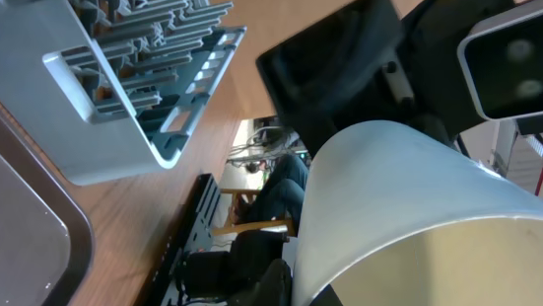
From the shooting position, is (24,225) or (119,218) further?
(119,218)

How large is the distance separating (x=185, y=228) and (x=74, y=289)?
204mm

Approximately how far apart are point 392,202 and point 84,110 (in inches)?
11.23

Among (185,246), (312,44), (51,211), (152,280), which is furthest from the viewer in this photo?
(185,246)

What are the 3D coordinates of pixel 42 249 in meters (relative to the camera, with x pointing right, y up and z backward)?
(-0.200, -0.085, -0.288)

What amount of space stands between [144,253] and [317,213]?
1.312 ft

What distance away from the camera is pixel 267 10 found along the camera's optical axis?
0.768m

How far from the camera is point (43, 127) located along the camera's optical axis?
0.285m

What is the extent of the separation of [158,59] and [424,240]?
402mm

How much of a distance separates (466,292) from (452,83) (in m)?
0.106

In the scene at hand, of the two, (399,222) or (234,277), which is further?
(234,277)

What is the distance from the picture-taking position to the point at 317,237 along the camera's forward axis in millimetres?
71

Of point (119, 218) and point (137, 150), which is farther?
point (119, 218)

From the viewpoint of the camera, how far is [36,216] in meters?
0.287

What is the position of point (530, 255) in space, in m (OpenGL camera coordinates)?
(0.069, -0.027, -0.080)

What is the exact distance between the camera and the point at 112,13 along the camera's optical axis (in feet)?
1.323

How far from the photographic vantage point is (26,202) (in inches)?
11.04

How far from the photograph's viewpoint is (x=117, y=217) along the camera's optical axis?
0.384m

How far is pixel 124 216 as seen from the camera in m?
0.395

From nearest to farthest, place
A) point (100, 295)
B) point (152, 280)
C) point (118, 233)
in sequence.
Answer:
point (100, 295) → point (118, 233) → point (152, 280)

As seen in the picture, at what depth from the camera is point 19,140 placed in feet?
0.909

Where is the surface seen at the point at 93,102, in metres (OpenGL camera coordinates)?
(-0.151, 0.043, -0.280)

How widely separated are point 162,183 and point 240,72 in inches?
18.45
